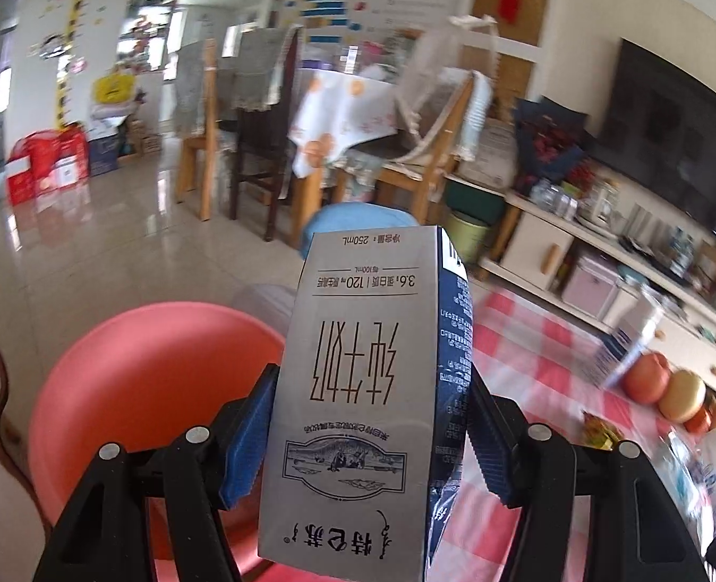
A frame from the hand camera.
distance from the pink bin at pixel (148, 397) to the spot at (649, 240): 185.1 cm
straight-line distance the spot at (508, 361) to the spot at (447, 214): 127.3 cm
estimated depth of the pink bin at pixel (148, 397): 23.8 cm
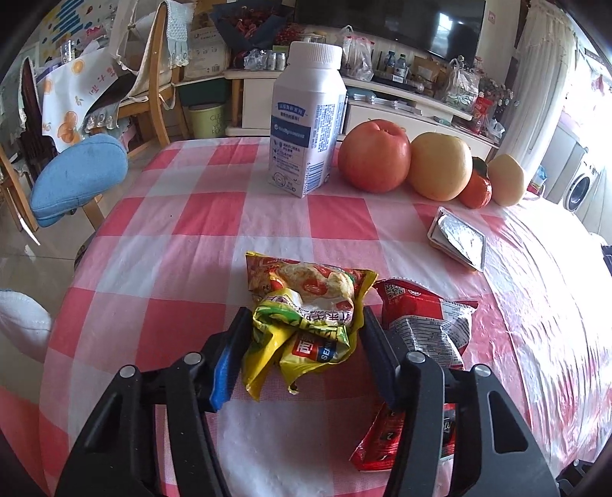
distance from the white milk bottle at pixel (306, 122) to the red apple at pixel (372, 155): 7.0 cm
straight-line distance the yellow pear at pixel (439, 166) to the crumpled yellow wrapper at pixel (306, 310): 19.9 cm
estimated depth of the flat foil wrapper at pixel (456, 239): 17.8 cm
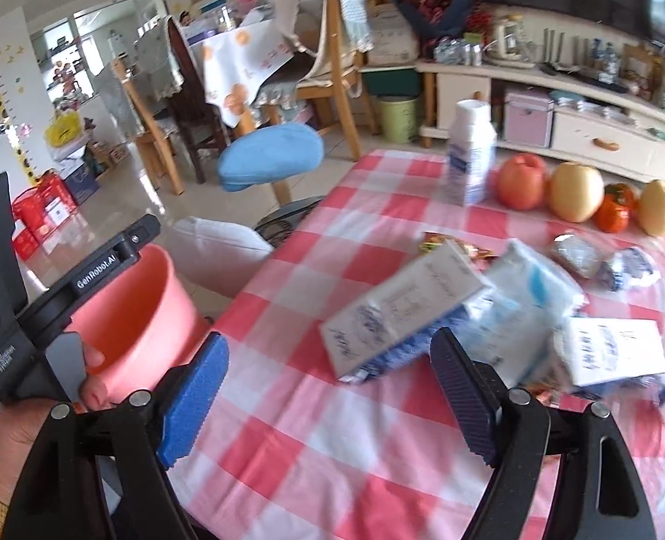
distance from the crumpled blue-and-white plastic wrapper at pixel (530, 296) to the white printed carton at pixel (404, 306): 10.4 cm
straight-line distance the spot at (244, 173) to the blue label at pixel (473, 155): 51.6 cm
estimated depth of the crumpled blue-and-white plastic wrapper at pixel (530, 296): 20.8 cm
